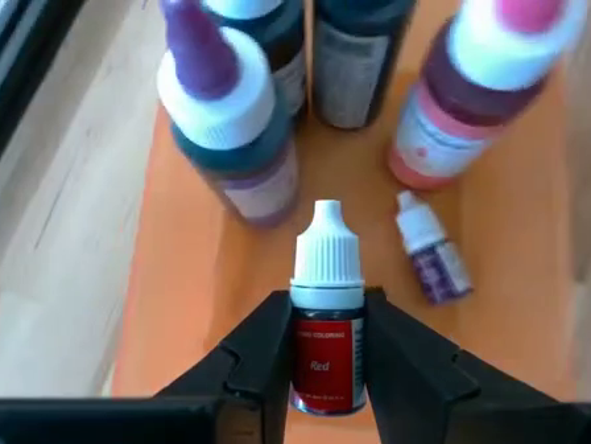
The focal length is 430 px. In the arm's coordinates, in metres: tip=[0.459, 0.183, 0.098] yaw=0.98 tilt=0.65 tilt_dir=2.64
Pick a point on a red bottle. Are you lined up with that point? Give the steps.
Red bottle: at (323, 345)
Where the gripper would land if lowered straight down: (334, 315)
Error right in the picture ≈ -0.002 m
Error up in the picture ≈ -0.008 m
Picture right, in the arm's axes = (cos(yaw), sin(yaw)) = (cos(0.98), sin(0.98)) = (0.557, 0.830)
Picture up, in the arm's axes = (-sin(yaw), cos(yaw)) = (-0.830, 0.557)
Move = error right × picture right + error up × picture up = -0.002 × (0.557, 0.830) + (-0.008) × (-0.830, 0.557) = (0.006, -0.006) m
Target = tip + move = (0.459, 0.183) + (0.006, -0.006) = (0.465, 0.177) m
Distance to move = √(0.006² + (-0.006)²) = 0.008 m
Lined up (within 0.02 m)? 0.008 < 0.02, so yes
